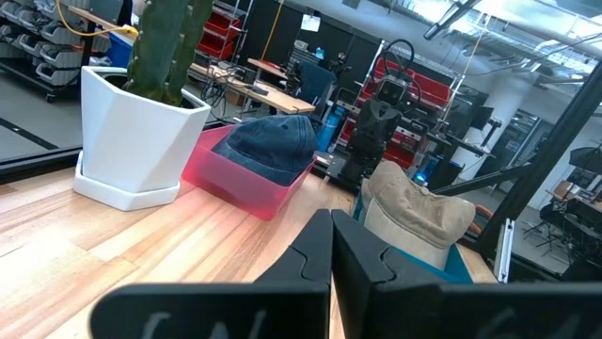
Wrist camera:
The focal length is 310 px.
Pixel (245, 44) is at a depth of 5053mm.
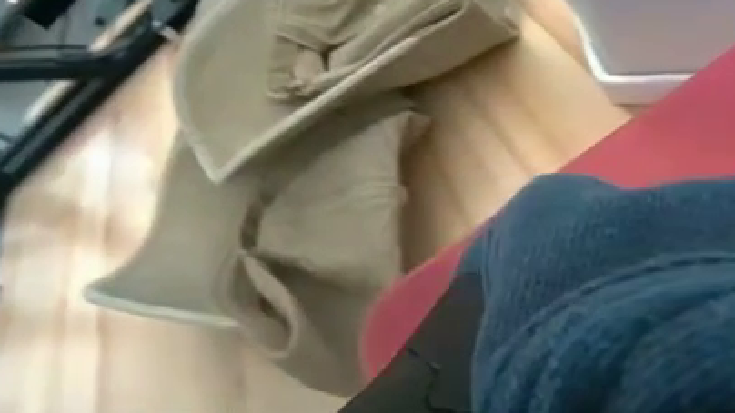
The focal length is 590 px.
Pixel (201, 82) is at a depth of 397mm.
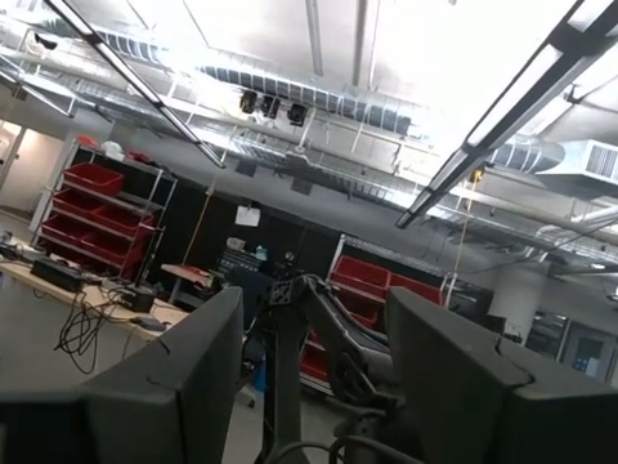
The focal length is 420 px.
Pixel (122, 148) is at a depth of 5271mm.
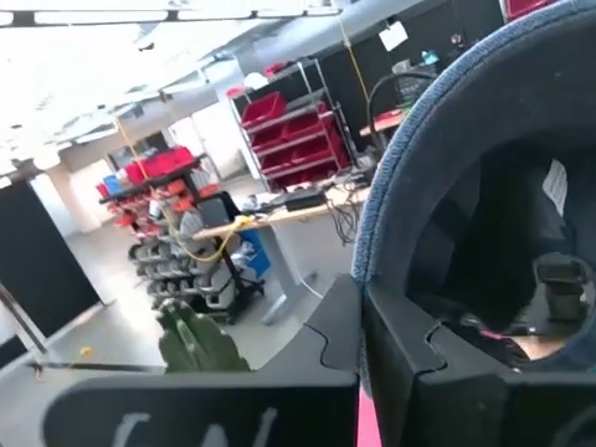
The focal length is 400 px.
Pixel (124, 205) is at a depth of 3442mm.
